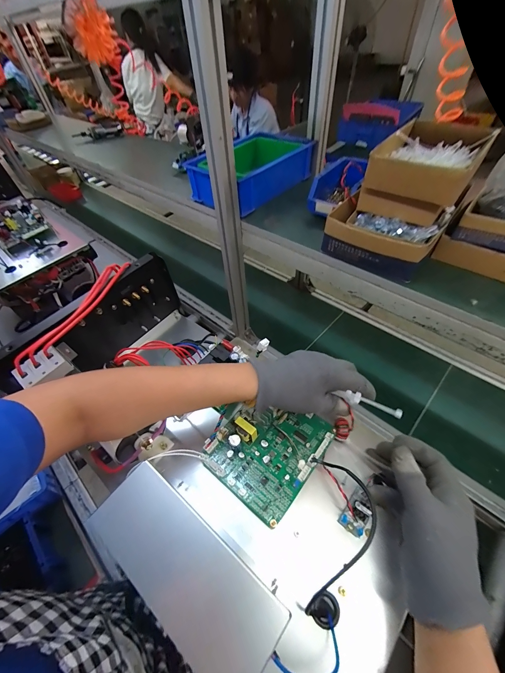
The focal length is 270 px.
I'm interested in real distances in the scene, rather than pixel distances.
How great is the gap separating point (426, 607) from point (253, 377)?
242 millimetres

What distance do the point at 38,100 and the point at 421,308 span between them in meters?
2.721

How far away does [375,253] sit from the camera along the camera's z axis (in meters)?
0.475

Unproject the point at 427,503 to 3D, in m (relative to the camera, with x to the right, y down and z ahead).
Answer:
(0.165, 0.159, 0.254)

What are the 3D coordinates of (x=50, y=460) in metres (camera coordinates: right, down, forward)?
(-0.204, 0.125, 0.259)

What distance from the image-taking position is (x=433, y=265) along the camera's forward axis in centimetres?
52.8

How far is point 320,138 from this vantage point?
0.748 m

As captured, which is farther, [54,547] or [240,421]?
[54,547]

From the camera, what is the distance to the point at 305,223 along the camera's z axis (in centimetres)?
62.6

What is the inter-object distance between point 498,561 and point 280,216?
875 millimetres

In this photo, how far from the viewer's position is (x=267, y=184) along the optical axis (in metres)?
0.677

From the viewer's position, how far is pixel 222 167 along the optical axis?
57.3cm

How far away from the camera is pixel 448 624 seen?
0.667ft

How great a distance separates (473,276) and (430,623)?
0.520 metres

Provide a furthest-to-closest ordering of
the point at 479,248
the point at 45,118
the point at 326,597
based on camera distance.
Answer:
the point at 45,118 → the point at 479,248 → the point at 326,597

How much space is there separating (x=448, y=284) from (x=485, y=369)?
19.40 inches

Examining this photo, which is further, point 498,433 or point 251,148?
point 251,148

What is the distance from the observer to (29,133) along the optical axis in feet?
4.298

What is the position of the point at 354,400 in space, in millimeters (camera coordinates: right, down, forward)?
(122, 78, 327)

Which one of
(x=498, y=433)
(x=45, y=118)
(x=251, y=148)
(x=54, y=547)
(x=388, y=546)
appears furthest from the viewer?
(x=45, y=118)

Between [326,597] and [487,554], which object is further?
[487,554]

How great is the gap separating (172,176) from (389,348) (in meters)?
0.896

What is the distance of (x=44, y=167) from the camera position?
193.4 centimetres
